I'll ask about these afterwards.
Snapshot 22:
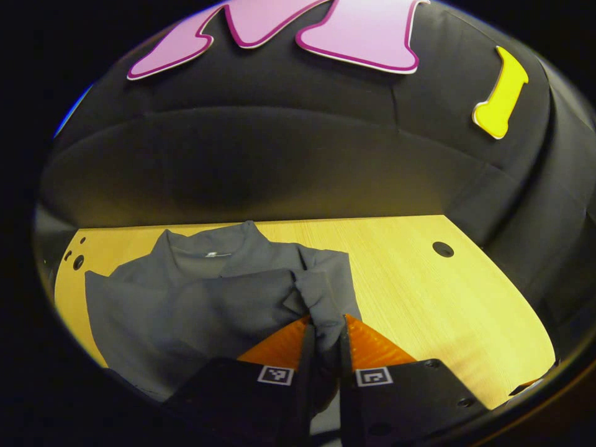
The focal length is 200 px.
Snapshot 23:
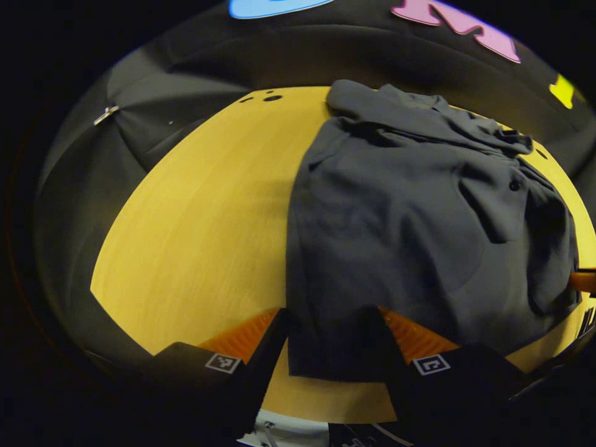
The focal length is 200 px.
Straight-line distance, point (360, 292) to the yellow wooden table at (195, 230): 18.2 cm.
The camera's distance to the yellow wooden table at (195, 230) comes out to 20.2 cm.
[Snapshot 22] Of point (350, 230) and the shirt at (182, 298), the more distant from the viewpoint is point (350, 230).
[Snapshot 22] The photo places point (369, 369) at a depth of 5.8 cm.
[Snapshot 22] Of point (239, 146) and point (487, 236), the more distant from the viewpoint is point (487, 236).
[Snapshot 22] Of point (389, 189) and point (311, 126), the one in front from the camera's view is point (311, 126).
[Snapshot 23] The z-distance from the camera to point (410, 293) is 12.7 cm.
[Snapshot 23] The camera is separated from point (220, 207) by 21.5 cm.
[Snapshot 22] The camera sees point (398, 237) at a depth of 36.1 cm.
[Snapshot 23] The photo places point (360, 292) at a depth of 13.5 cm.
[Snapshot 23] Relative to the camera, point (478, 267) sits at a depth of 11.7 cm.
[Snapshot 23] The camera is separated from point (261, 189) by 22.2 cm.
